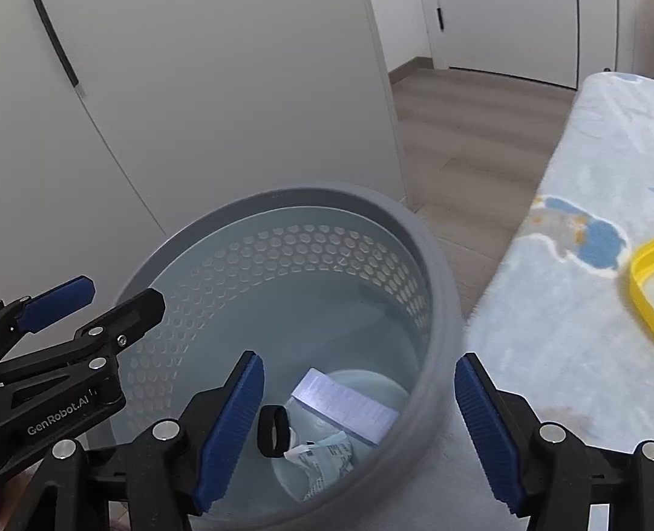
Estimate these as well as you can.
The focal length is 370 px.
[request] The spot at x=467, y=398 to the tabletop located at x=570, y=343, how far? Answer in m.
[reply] About 0.103 meters.
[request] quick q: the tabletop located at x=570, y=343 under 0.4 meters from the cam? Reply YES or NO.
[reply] YES.
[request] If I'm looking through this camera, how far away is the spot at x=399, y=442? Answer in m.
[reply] Around 0.140 meters.
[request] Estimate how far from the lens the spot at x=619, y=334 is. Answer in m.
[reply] The camera is 0.150 meters from the spot at x=619, y=334.
